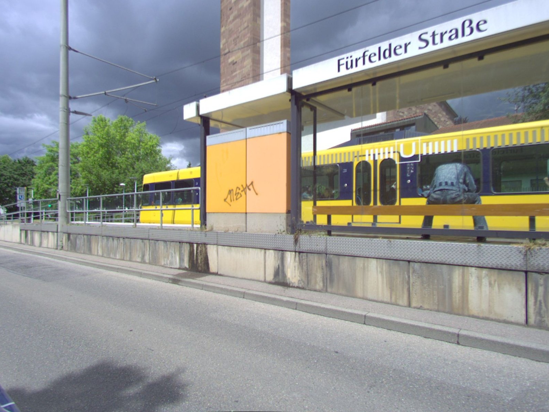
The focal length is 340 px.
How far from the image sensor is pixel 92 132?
1494 inches

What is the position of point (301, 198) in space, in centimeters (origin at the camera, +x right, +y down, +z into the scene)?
(44, -12, 574)

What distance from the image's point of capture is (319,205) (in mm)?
5558

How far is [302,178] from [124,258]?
5.54 m

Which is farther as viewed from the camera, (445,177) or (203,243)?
(203,243)

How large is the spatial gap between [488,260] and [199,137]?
5.36 m

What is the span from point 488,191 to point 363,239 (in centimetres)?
570

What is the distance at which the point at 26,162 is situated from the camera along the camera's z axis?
2488 inches

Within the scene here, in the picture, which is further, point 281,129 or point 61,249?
point 61,249

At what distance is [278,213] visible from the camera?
5888 mm

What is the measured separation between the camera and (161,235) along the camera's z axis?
25.5 feet

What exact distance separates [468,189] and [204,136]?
15.5 ft

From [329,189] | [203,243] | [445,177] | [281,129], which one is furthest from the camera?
[203,243]

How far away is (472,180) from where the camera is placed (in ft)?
15.1

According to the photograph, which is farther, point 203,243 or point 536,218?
point 203,243

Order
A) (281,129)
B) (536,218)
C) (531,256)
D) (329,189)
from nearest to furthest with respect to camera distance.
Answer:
(531,256) → (536,218) → (329,189) → (281,129)

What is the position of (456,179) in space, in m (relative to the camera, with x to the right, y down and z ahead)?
(2.34, -0.34, 4.60)

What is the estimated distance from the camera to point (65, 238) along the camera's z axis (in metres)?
10.9

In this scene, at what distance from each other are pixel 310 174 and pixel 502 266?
10.1 ft

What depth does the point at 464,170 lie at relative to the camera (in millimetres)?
4721

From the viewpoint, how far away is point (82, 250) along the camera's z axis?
10278mm

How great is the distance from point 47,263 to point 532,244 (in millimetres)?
10935

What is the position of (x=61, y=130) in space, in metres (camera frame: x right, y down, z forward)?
(-7.37, -2.54, 11.35)
